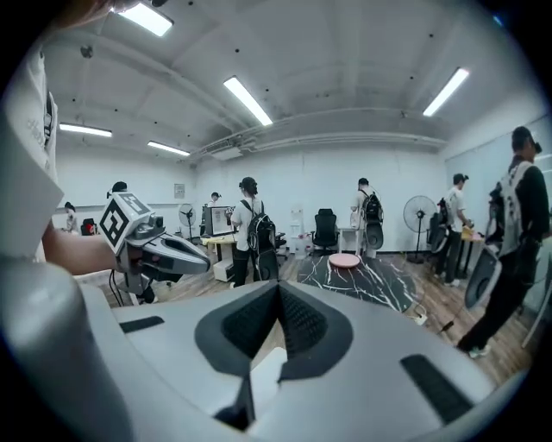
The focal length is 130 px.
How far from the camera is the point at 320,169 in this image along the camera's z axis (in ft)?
10.191

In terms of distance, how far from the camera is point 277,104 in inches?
97.87

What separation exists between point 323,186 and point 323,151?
0.941m

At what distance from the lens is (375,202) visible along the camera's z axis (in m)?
1.799

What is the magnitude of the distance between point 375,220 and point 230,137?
3.622 metres

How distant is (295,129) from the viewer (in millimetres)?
3115

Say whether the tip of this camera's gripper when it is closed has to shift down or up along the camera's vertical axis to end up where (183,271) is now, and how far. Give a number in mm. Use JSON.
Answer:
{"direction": "down", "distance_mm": 27}

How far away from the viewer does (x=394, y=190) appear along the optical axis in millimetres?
2487

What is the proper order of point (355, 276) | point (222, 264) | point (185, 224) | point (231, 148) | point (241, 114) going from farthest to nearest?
point (185, 224)
point (231, 148)
point (241, 114)
point (222, 264)
point (355, 276)

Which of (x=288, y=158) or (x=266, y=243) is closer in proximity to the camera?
(x=266, y=243)

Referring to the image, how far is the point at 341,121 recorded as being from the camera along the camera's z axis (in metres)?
2.712

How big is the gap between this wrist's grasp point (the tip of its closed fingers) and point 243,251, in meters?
1.478

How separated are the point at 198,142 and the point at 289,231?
13.095 feet

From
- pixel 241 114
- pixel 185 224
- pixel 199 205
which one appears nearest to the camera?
pixel 241 114

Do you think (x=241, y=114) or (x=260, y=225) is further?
(x=241, y=114)

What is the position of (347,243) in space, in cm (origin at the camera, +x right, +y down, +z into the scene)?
(174.0, 60.8, 302.5)

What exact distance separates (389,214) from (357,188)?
1016 millimetres

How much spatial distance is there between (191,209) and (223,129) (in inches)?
104.71

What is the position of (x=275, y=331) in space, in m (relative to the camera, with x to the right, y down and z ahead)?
(-0.021, 1.100, 1.048)

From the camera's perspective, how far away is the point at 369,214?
185.0cm

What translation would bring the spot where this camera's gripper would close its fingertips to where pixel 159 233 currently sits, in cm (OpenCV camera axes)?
(-20.9, -2.6, 8.5)

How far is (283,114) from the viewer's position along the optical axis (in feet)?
9.323

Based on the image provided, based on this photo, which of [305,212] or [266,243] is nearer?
[266,243]

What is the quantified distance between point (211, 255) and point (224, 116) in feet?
11.339

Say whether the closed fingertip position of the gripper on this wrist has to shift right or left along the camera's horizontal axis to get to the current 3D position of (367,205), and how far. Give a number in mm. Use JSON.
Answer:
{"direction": "right", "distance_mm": 1444}

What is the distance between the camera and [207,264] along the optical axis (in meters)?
0.192

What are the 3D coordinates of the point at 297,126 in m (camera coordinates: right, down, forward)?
(0.524, -2.496, 3.088)
